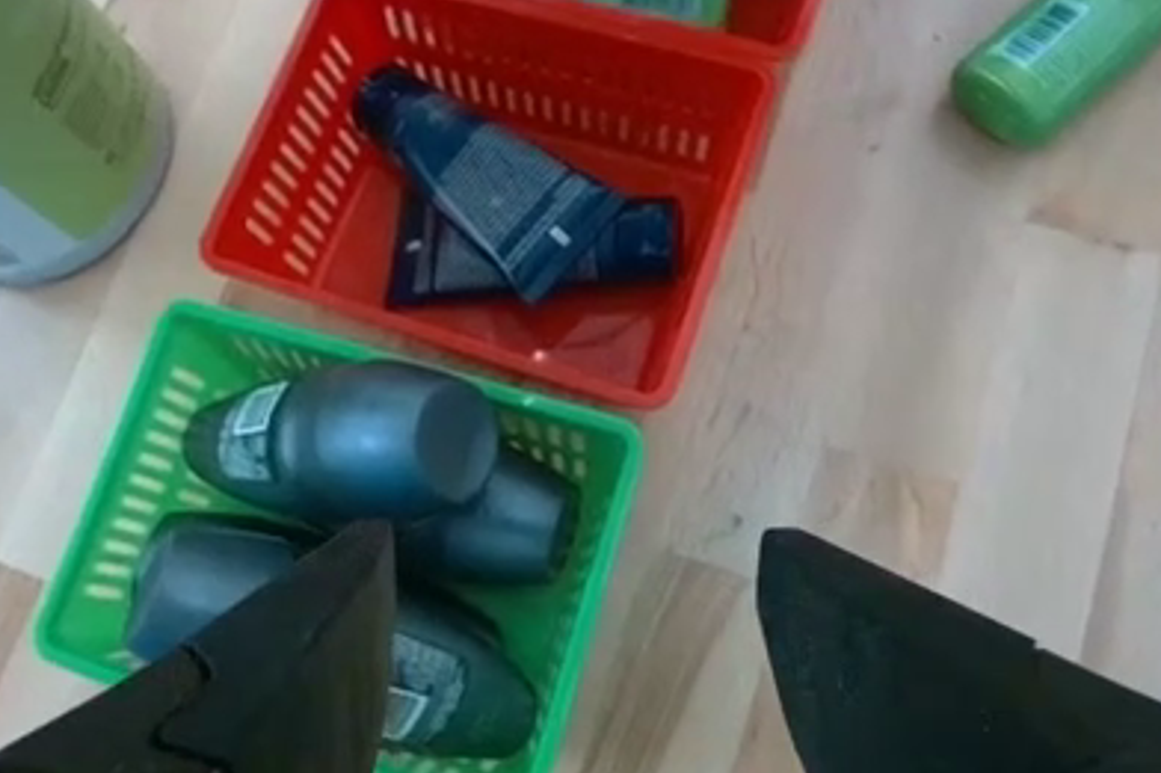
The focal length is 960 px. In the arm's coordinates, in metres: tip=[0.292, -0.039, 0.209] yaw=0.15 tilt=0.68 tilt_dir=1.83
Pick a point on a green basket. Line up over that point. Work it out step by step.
Green basket: at (131, 490)
Where the gripper would land: (582, 652)
Gap right in the image ≈ -0.134 m
Gap up in the image ≈ 0.050 m
Image right, in the arm's axes = (cos(yaw), sin(yaw)) = (cos(0.15), sin(0.15)) = (0.989, 0.149)
Image up, in the arm's axes = (-sin(yaw), cos(yaw)) = (-0.149, 0.989)
Move = gap right × image right + gap up × image up = -0.134 × (0.989, 0.149) + 0.050 × (-0.149, 0.989) = (-0.140, 0.029) m
New position = tip + move = (0.292, -0.039) + (-0.140, 0.029) = (0.152, -0.010) m
Length of the move = √((-0.140)² + 0.029²) = 0.143 m
Lined up before the move (within 0.02 m)? 0.143 ≥ 0.02, so no
